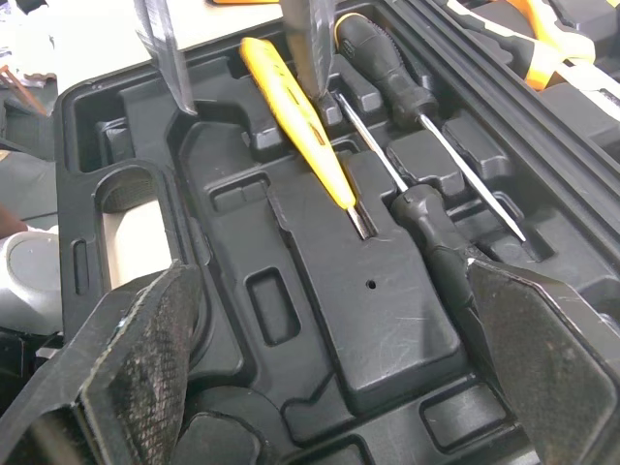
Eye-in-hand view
<question>Quick one: pixel (374, 49) nearer the lens than pixel (162, 183)? Reply YES or NO.</question>
<answer>NO</answer>
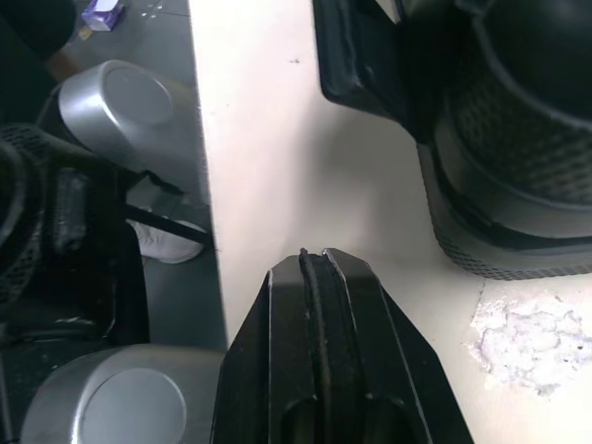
<question>Quick one: pixel (263, 372) nearer the lens than the pale scuff at pixel (535, 345)? Reply YES or NO.</question>
<answer>YES</answer>
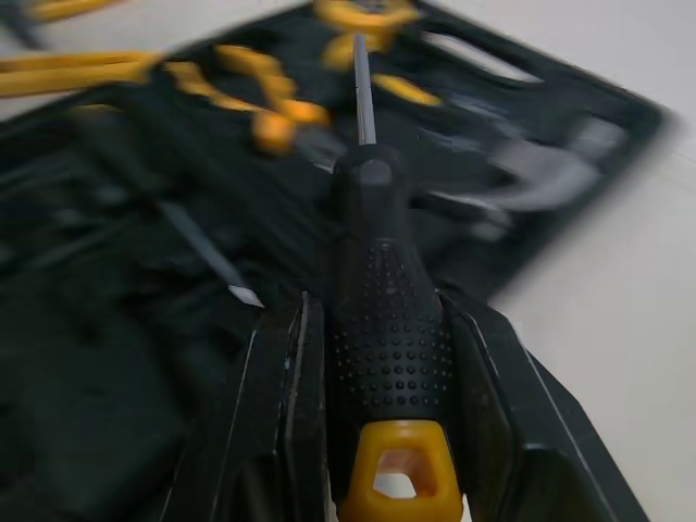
<question>Quick one: the black-and-yellow plastic-handled screwdriver at pixel (386, 360) nearer the lens than pixel (251, 24)? Reply YES or NO.</question>
<answer>YES</answer>
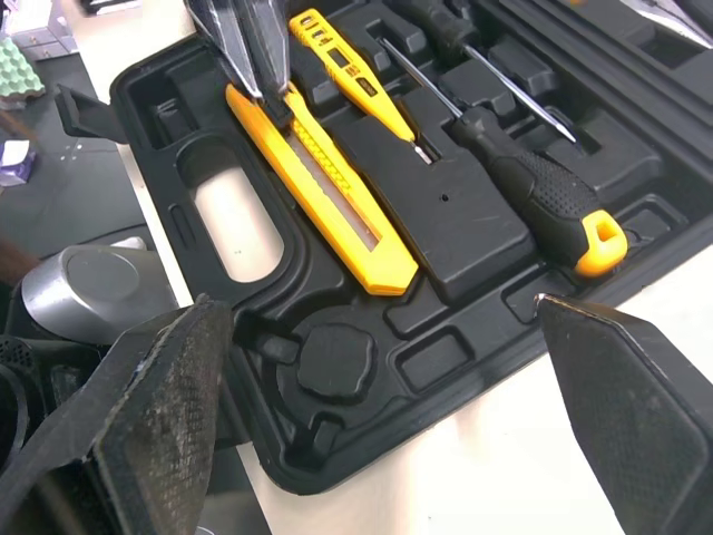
<question>Quick one: pixel (354, 74) nearer the lens than the utility knife at pixel (323, 206)? Reply YES or NO.</question>
<answer>NO</answer>
